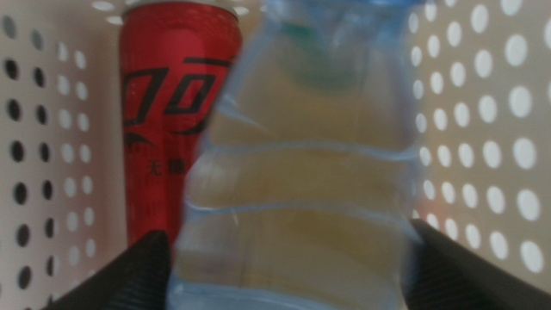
Input: In this camera frame, is the red soda can at x=172, y=112 above or below where the gripper is pointing, i.e. should it move up or down?
Output: up
Input: Tell me if the tool tip is pointed at the bottle at x=293, y=198 with no more than 38 mm of miss. Return a boolean.
Output: true
Input: Gripper needs to go left or right to reach the red soda can at x=172, y=112?
Output: left
Input: How far in front of the tool tip does the bottle at x=293, y=198 sit along the tool axis, ignoring sideways offset in millimetres?
Output: 72
